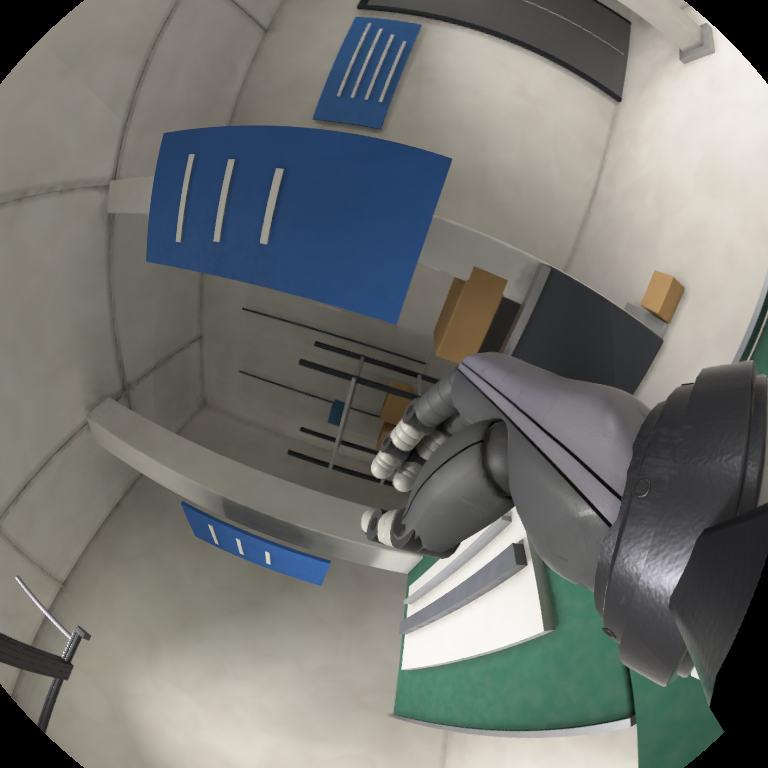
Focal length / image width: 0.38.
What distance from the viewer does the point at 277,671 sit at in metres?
1.321

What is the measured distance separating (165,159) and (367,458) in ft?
11.138

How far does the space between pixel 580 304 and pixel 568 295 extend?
75 mm

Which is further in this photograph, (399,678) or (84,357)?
(84,357)

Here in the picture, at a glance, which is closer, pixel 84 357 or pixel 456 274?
pixel 456 274

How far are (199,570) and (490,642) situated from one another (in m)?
2.376

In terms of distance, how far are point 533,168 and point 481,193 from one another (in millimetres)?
544

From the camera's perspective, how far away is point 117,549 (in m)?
1.524

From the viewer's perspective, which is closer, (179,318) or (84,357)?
(84,357)

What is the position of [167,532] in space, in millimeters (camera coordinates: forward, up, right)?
(1918, -1350, -1969)

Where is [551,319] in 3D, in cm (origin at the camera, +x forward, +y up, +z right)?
(106.7, 26.9, 69.7)

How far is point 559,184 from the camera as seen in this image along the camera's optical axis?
1768 mm

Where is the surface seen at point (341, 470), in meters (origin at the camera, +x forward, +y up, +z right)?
(2.648, -0.809, -0.398)

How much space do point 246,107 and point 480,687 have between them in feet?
13.027

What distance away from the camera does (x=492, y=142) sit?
1.695m

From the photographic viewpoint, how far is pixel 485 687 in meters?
0.494

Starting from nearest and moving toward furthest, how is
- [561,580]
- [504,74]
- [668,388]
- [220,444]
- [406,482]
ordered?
[406,482] < [561,580] < [668,388] < [504,74] < [220,444]

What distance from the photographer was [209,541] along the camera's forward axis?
1391 millimetres

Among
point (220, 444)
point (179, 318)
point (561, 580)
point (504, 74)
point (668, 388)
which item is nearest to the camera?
point (561, 580)

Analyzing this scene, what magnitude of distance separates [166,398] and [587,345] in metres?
3.568

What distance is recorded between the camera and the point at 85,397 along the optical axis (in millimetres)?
1394

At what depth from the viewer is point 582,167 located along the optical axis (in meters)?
1.631

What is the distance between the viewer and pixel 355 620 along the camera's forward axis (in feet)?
6.177
